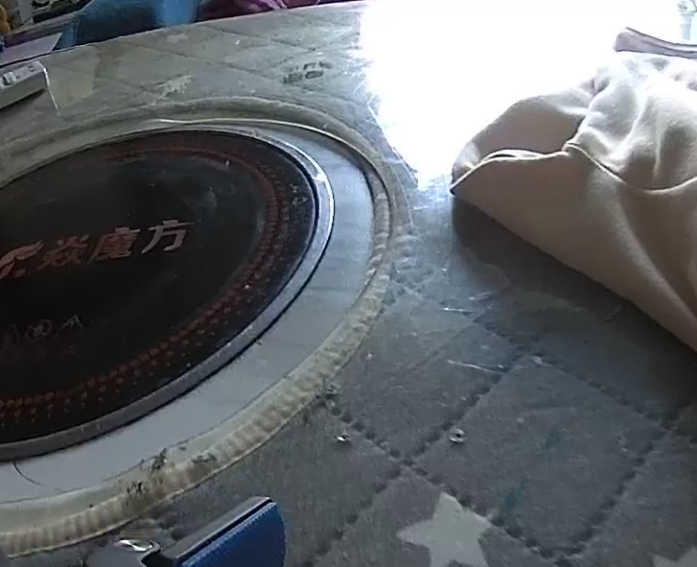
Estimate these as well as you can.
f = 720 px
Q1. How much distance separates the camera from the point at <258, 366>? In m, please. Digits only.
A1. 0.235

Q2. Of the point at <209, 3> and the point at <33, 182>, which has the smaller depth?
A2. point at <33, 182>

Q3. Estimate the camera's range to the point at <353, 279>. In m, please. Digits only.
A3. 0.265

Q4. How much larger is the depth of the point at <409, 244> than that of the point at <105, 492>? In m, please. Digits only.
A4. 0.076

